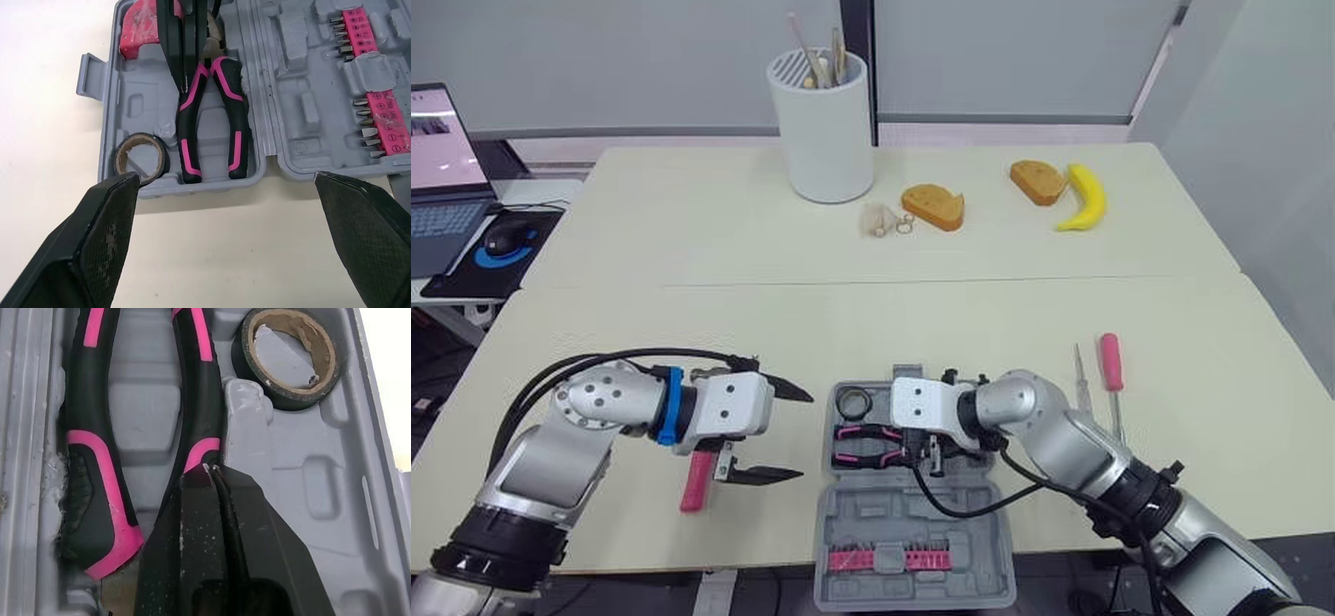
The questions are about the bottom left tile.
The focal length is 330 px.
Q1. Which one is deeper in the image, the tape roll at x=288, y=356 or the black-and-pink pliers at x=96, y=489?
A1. tape roll

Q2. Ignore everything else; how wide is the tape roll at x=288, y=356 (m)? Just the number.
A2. 0.042

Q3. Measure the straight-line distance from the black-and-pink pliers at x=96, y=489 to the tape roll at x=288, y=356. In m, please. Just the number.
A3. 0.088

